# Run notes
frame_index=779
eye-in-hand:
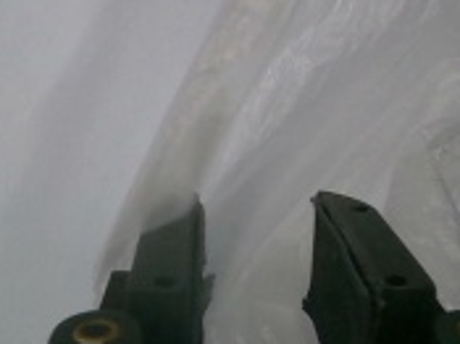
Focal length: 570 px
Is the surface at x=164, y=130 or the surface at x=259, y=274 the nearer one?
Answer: The surface at x=259, y=274
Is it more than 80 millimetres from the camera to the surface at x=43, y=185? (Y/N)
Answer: Y
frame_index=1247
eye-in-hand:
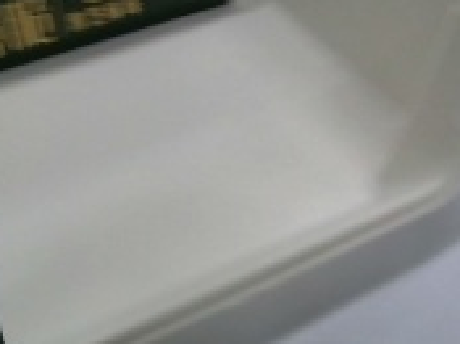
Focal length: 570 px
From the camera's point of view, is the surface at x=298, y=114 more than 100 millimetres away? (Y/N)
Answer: Y
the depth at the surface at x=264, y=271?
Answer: Roughly 156 millimetres
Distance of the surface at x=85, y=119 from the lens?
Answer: Roughly 218 millimetres
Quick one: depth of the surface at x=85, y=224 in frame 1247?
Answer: Roughly 186 millimetres
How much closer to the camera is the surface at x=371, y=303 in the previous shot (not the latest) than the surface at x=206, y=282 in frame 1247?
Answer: 91 millimetres
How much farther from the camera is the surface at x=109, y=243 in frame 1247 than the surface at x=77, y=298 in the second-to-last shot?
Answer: 58 millimetres
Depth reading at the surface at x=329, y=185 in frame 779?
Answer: Roughly 137 millimetres
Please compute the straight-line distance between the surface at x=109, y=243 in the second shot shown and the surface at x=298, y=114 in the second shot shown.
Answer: Roughly 90 millimetres
